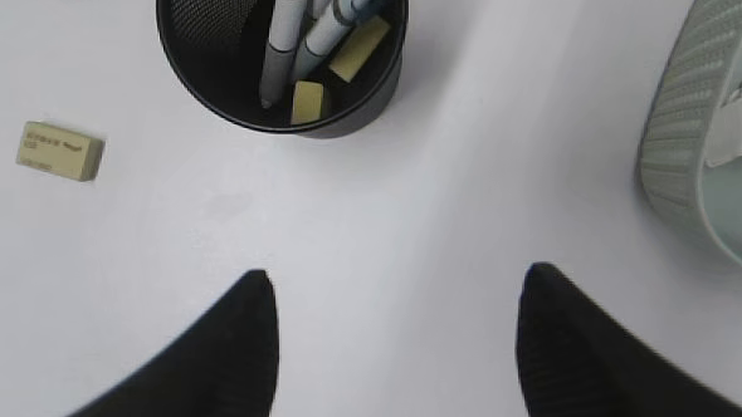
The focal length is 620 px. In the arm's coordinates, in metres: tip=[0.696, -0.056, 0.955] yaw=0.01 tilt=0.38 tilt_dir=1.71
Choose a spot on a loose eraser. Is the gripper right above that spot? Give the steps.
Loose eraser: pixel (58, 152)
Spot straight below the gripper: (410, 219)
Offset right in the picture ≈ -0.167 m
Offset up in the picture ≈ 0.033 m
Picture right, in the arm's axes = (cos(yaw), sin(yaw)) = (cos(0.01), sin(0.01)) = (1.000, 0.010)
Picture up, in the arm's axes = (-sin(yaw), cos(yaw)) = (-0.010, 1.000)
Move = offset right × picture right + offset up × picture up = -0.167 × (1.000, 0.010) + 0.033 × (-0.010, 1.000) = (-0.167, 0.031) m
Target = tip + move = (0.696, -0.056) + (-0.167, 0.031) = (0.529, -0.025) m
Length of the move = √((-0.167)² + 0.031²) = 0.170 m
Lined up (within 0.02 m)? 0.170 ≥ 0.02, so no
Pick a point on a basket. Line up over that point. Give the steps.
Basket: pixel (704, 121)
Spot straight below the gripper: (410, 219)
Offset right in the picture ≈ 0.104 m
Offset up in the picture ≈ 0.043 m
Picture right, in the arm's axes = (cos(yaw), sin(yaw)) = (cos(0.01), sin(0.01)) = (1.000, 0.010)
Picture up, in the arm's axes = (-sin(yaw), cos(yaw)) = (-0.010, 1.000)
Move = offset right × picture right + offset up × picture up = 0.104 × (1.000, 0.010) + 0.043 × (-0.010, 1.000) = (0.104, 0.044) m
Target = tip + move = (0.696, -0.056) + (0.104, 0.044) = (0.800, -0.012) m
Length of the move = √(0.104² + 0.044²) = 0.113 m
Already lined up (within 0.02 m)? 0.113 ≥ 0.02, so no
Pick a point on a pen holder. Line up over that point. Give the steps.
Pen holder: pixel (283, 20)
Spot straight below the gripper: (410, 219)
Offset right in the picture ≈ -0.047 m
Offset up in the picture ≈ 0.082 m
Picture right, in the arm's axes = (cos(yaw), sin(yaw)) = (cos(0.01), sin(0.01)) = (1.000, 0.010)
Picture up, in the arm's axes = (-sin(yaw), cos(yaw)) = (-0.010, 1.000)
Move = offset right × picture right + offset up × picture up = -0.047 × (1.000, 0.010) + 0.082 × (-0.010, 1.000) = (-0.048, 0.082) m
Target = tip + move = (0.696, -0.056) + (-0.048, 0.082) = (0.648, 0.026) m
Length of the move = √((-0.048)² + 0.082²) = 0.095 m
Already lined up (within 0.02 m)? 0.095 ≥ 0.02, so no
